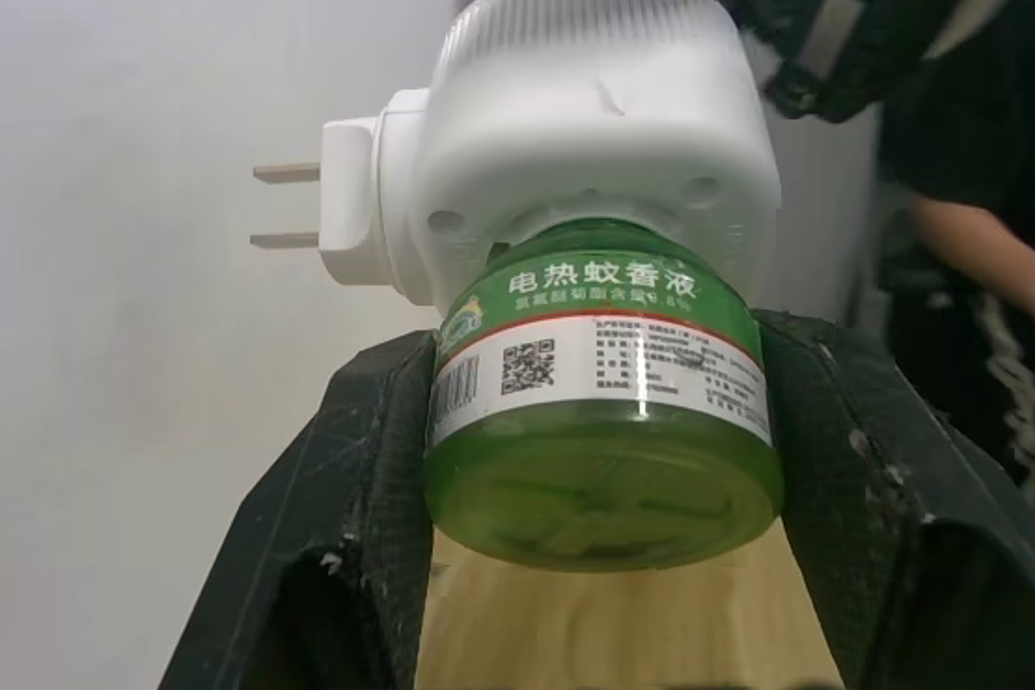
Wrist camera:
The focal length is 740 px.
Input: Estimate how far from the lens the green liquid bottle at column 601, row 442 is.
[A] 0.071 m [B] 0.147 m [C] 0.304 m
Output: [A] 0.071 m
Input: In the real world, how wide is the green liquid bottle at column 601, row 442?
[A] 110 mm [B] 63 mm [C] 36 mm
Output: [C] 36 mm
